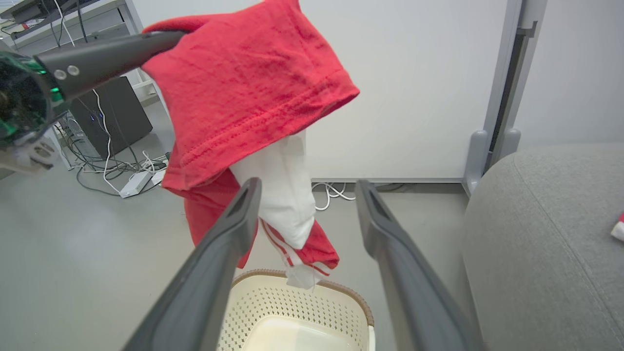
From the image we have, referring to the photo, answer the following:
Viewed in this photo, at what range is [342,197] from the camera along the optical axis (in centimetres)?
88.1

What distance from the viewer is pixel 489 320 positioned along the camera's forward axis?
0.333 metres

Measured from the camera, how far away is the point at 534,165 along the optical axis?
0.343 metres

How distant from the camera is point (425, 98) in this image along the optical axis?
2.078 feet

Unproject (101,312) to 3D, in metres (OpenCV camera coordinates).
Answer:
(-0.588, 0.394, 0.641)

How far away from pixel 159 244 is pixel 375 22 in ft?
3.161

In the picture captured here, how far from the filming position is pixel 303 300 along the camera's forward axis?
0.490 metres

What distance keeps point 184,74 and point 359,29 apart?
0.580m

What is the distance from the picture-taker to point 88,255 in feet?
2.773

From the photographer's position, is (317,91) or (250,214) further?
(317,91)

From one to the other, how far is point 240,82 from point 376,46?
1.910 ft

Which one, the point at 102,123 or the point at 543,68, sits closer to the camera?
the point at 543,68

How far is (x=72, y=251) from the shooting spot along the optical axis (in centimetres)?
88.1

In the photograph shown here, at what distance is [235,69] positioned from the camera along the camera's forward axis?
0.117m

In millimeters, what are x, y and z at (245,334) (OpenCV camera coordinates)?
(-138, 347, 506)

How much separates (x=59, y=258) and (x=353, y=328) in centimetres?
111.3

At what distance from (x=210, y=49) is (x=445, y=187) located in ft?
2.913

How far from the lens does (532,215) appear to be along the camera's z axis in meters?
0.290

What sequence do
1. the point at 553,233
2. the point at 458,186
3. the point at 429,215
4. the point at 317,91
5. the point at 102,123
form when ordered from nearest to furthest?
the point at 317,91 → the point at 553,233 → the point at 429,215 → the point at 458,186 → the point at 102,123

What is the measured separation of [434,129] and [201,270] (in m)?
0.738

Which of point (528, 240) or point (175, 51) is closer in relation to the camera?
point (175, 51)

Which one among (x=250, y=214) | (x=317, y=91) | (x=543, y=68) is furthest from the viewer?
(x=543, y=68)

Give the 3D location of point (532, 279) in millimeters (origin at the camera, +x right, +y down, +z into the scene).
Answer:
(249, 119, 254)
